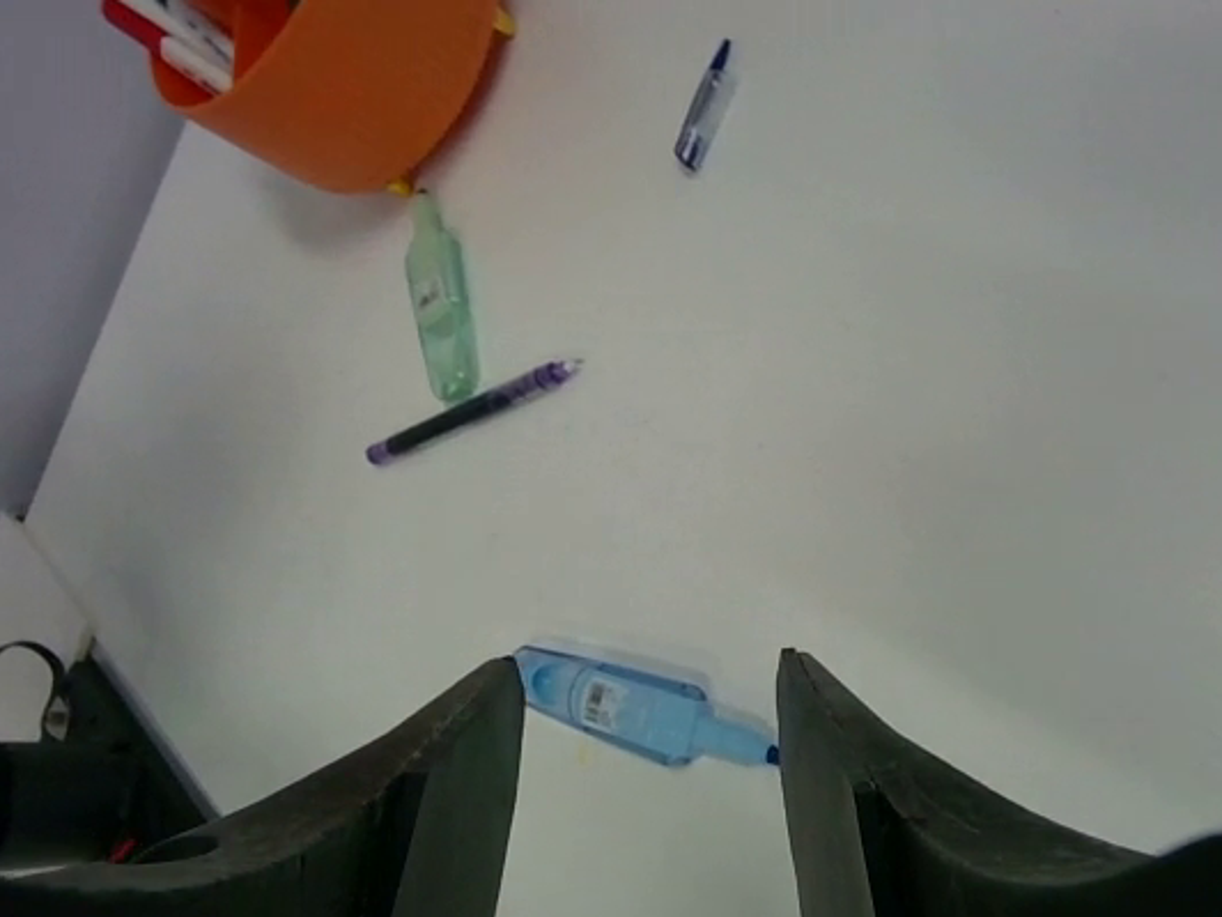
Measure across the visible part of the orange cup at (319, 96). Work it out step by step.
Real size ≈ 13.3 cm
Opposite edges: (164, 96), (469, 96)
Size in pixels = 469 − 164 = 305 px
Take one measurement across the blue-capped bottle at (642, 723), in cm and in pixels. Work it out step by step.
Real size ≈ 2.5 cm
Opposite edges: (635, 752), (654, 676)
Size in pixels = √((654 − 635)² + (752 − 676)²) = 78 px
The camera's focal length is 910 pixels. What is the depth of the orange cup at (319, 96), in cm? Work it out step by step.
Distance from the camera = focal length × real size ÷ size in pixels = 910 × 13.3 ÷ 305 = 39.7 cm
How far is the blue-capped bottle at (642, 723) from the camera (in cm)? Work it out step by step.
Distance from the camera = focal length × real size ÷ size in pixels = 910 × 2.5 ÷ 78 = 29.2 cm
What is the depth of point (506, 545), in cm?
35.6
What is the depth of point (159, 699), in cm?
48.3
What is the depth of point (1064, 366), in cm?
24.9
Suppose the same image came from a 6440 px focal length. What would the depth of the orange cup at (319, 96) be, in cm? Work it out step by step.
Distance from the camera = focal length × real size ÷ size in pixels = 6440 × 13.3 ÷ 305 = 280.8 cm
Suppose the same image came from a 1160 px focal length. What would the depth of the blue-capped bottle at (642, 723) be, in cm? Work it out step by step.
Distance from the camera = focal length × real size ÷ size in pixels = 1160 × 2.5 ÷ 78 = 37.2 cm
